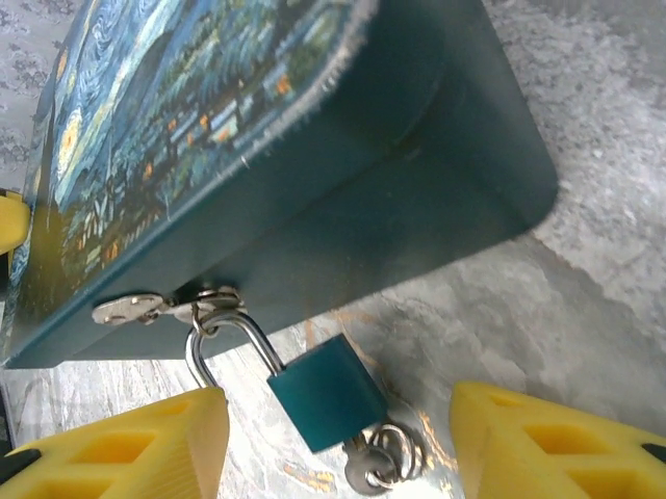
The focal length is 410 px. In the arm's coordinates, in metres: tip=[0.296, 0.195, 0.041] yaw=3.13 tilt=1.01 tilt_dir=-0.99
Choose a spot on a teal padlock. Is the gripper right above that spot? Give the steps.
Teal padlock: at (324, 394)
Where the gripper would land: (379, 401)
Error right in the picture ~ -0.011 m
Error up in the picture ~ 0.002 m
Picture right, in the arm's axes = (cos(yaw), sin(yaw)) = (cos(3.13), sin(3.13)) = (-1.000, 0.012)
Picture up, in the arm's axes = (-sin(yaw), cos(yaw)) = (-0.012, -1.000)
Move = error right * picture right + error up * picture up = -0.011 * (-1.000, 0.012) + 0.002 * (-0.012, -1.000) = (0.011, -0.002) m
New position = tip + move = (0.296, 0.195) + (0.011, -0.002) = (0.307, 0.193) m
Length of the move = sqrt(0.011**2 + (-0.002)**2) = 0.011 m
Lined up (within 0.02 m)? 0.011 < 0.02, so yes
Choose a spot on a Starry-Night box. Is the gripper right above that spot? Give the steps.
Starry-Night box: at (311, 177)
Where the gripper would land: (379, 401)
Error right in the picture ~ 0.031 m (measured in the arm's xy plane; from this camera angle, the point appears left of the landing spot)
Error up in the picture ~ 0.031 m
Picture right, in the arm's axes = (cos(yaw), sin(yaw)) = (cos(3.13), sin(3.13)) = (-1.000, 0.012)
Picture up, in the arm's axes = (-sin(yaw), cos(yaw)) = (-0.012, -1.000)
Move = error right * picture right + error up * picture up = 0.031 * (-1.000, 0.012) + 0.031 * (-0.012, -1.000) = (-0.031, -0.031) m
New position = tip + move = (0.296, 0.195) + (-0.031, -0.031) = (0.265, 0.164) m
Length of the move = sqrt((-0.031)**2 + (-0.031)**2) = 0.044 m
Lined up (within 0.02 m)? 0.044 >= 0.02, so no
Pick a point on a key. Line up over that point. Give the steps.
Key: at (366, 470)
Where the gripper would land: (379, 401)
Error right in the picture ~ -0.010 m
Error up in the picture ~ -0.017 m
Picture right, in the arm's axes = (cos(yaw), sin(yaw)) = (cos(3.13), sin(3.13)) = (-1.000, 0.012)
Picture up, in the arm's axes = (-sin(yaw), cos(yaw)) = (-0.012, -1.000)
Move = error right * picture right + error up * picture up = -0.010 * (-1.000, 0.012) + (-0.017) * (-0.012, -1.000) = (0.010, 0.017) m
New position = tip + move = (0.296, 0.195) + (0.010, 0.017) = (0.306, 0.212) m
Length of the move = sqrt(0.010**2 + 0.017**2) = 0.01972 m
Already lined up (within 0.02 m)? 0.01972 < 0.02, so yes
